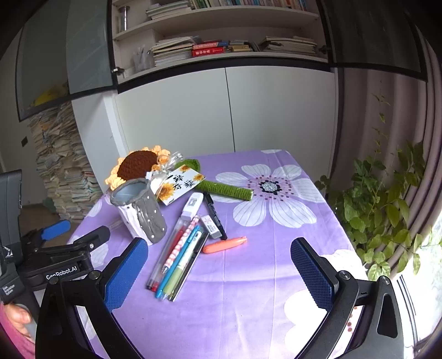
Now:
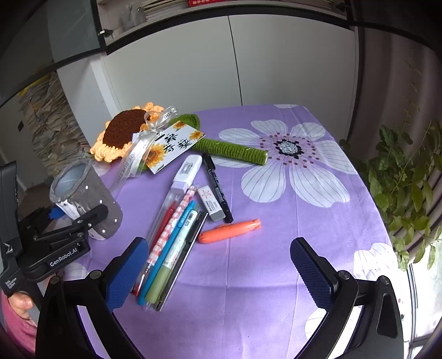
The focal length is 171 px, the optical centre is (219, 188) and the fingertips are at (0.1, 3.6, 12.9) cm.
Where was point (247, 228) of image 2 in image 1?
[237, 242]
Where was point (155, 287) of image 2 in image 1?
[171, 283]
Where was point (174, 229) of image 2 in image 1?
[184, 244]
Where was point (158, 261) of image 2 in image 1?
[173, 265]
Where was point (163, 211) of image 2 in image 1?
[175, 232]
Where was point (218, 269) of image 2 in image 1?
[217, 269]
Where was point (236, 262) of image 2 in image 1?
[230, 265]
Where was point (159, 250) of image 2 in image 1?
[174, 257]
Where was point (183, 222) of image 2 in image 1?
[191, 239]
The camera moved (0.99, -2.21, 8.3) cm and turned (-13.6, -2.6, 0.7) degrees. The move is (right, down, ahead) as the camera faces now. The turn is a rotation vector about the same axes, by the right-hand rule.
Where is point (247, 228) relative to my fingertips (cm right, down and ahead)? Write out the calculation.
Same point in image 1: (237, 242)
Lens distortion: small
Corrected for the turn = (237, 242) rotated by (13.6, 2.6, -0.7) degrees = (244, 200)
Shift in y = 200 - 228 = -28 px
Pixels from centre = 200 - 188 = 12 px
Depth = (focal length · move down - pixels from centre · move ahead) / shift = (171 · (-2.21) - 12 · 8.3) / (-28) = (-377.91 - 99.6) / (-28) = -477.51 / (-28) = 17.1 cm
Right of the camera = (x - centre x) · depth / focal length = (247 - 219) · 17.1 / 171 = 2.8 cm
Down from the camera = (y - centre y) · depth / focal length = (228 - 188) · 17.1 / 171 = 4.0 cm
From the fingertips = (right, down, depth) - fingertips = (2.8, 4.0, 17.1) - (0.1, 3.6, 12.9) = (2.7, 0.4, 4.2) cm
Would the fingertips close on that exact spot? no
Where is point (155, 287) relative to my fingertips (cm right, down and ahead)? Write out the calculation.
Same point in image 1: (171, 283)
Lens distortion: large, but it mostly cancels out here
Corrected for the turn = (171, 283) rotated by (13.6, 2.6, -0.7) degrees = (184, 235)
Shift in y = 235 - 287 = -52 px
Pixels from centre = 235 - 188 = 47 px
Depth = (focal length · move down - pixels from centre · move ahead) / shift = (171 · (-2.21) - 47 · 8.3) / (-52) = (-377.91 - 390.1) / (-52) = -768.01 / (-52) = 14.8 cm
Right of the camera ≈ -6.7 cm
Down from the camera ≈ 10.3 cm
From the fingertips = (right, down, depth) - fingertips = (-6.7, 10.3, 14.8) - (0.1, 3.6, 12.9) = (-6.8, 6.7, 1.9) cm
Would the fingertips close on that exact spot? no
